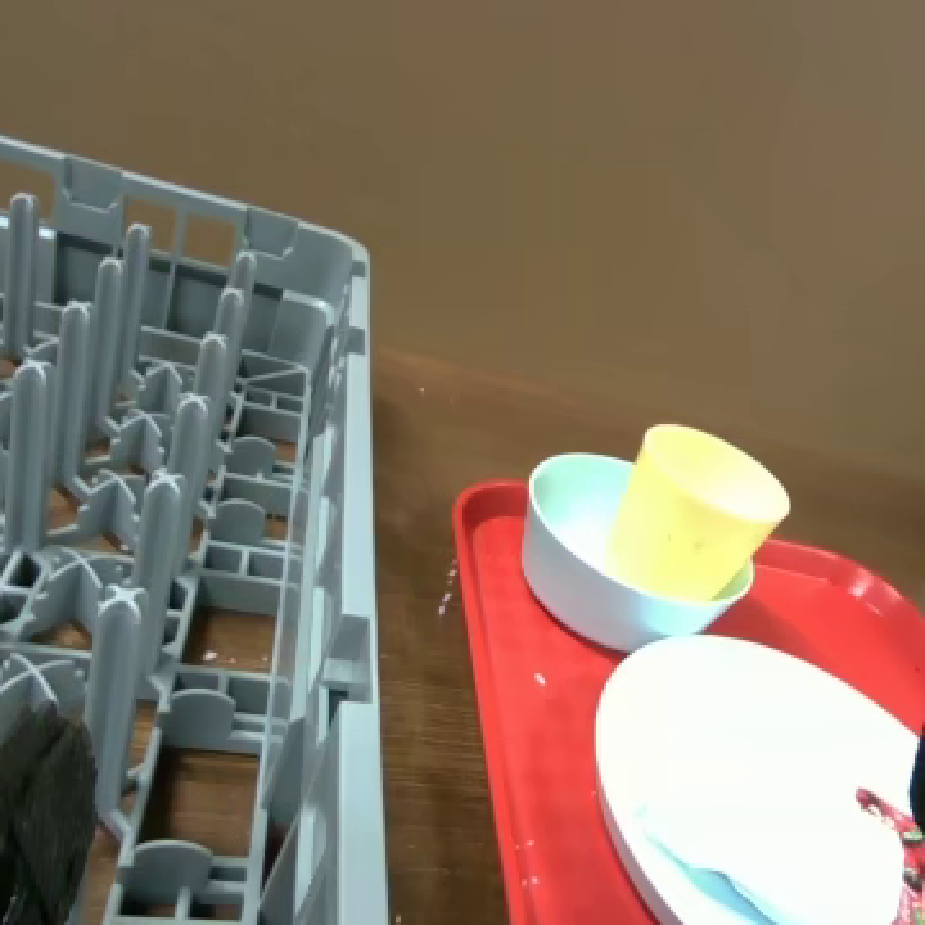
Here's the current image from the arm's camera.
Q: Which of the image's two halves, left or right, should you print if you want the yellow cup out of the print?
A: Left.
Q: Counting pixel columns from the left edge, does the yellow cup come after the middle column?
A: Yes.
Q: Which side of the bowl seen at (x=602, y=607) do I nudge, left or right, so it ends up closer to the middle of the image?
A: Right.
